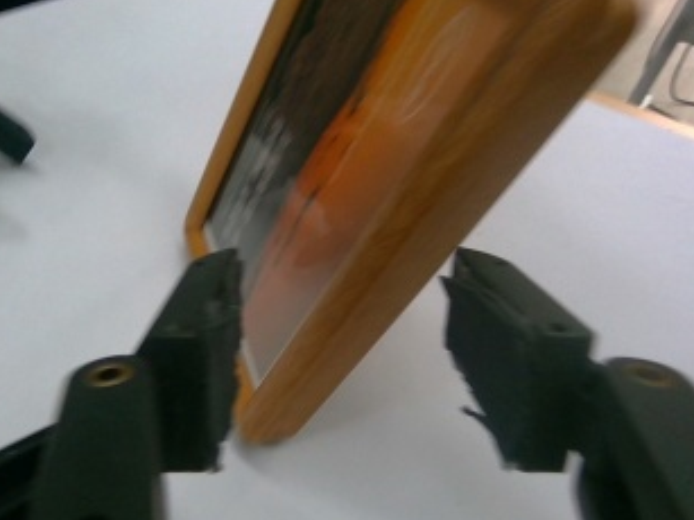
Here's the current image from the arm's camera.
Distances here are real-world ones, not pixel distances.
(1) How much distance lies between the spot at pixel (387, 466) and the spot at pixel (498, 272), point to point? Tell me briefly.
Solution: Straight line: 0.123 m.
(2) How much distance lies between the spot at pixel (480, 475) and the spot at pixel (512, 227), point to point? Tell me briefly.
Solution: Straight line: 0.142 m.
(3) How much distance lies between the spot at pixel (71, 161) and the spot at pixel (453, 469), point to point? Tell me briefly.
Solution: Straight line: 0.270 m.
